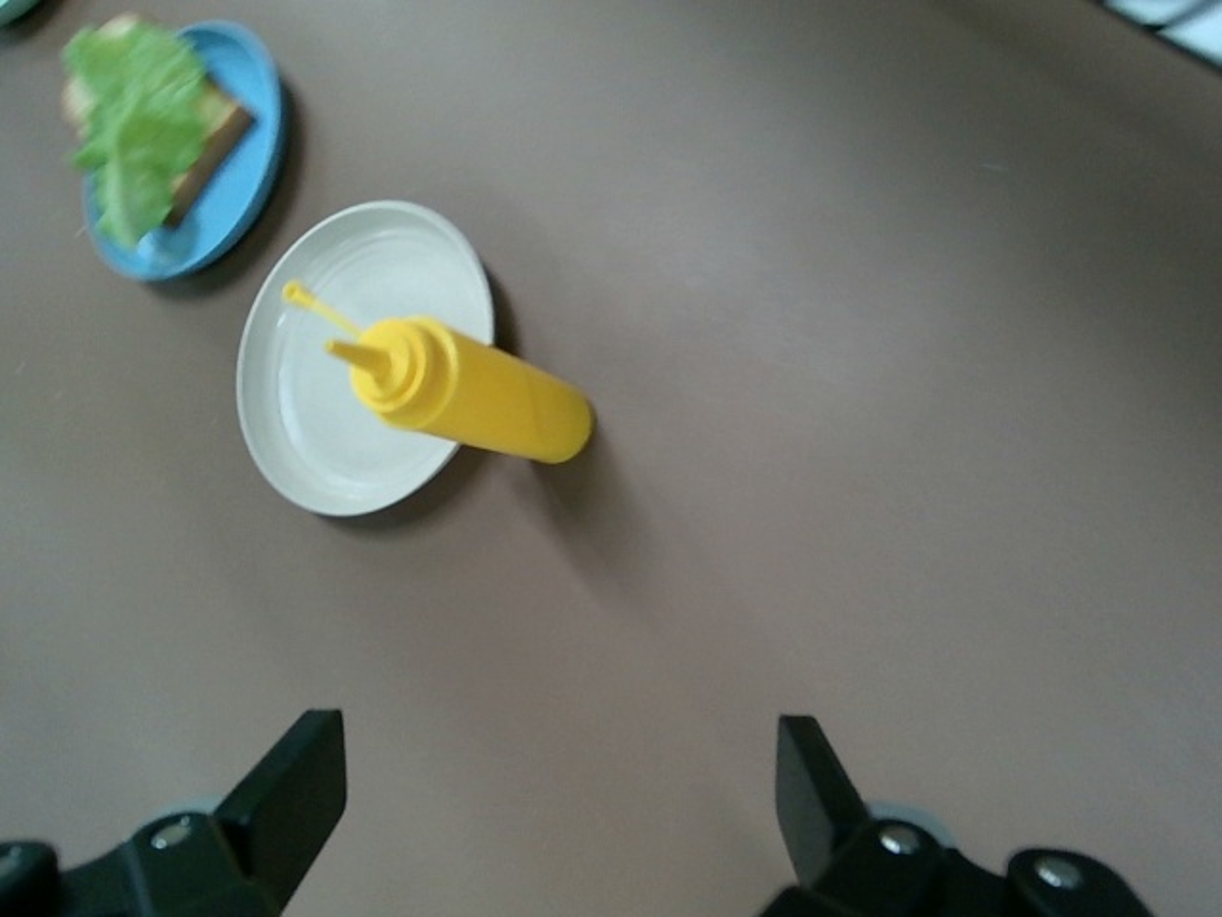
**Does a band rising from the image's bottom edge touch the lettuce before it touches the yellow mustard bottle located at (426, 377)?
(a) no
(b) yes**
(a)

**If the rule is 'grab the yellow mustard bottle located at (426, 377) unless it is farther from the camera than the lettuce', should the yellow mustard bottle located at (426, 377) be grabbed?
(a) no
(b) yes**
(b)

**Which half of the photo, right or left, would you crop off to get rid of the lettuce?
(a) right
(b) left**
(b)

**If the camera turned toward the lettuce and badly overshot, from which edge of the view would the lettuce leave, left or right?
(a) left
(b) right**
(b)

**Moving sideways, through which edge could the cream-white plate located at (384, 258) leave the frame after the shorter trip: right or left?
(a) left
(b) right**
(a)

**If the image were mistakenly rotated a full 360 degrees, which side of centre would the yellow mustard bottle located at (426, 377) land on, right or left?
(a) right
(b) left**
(b)

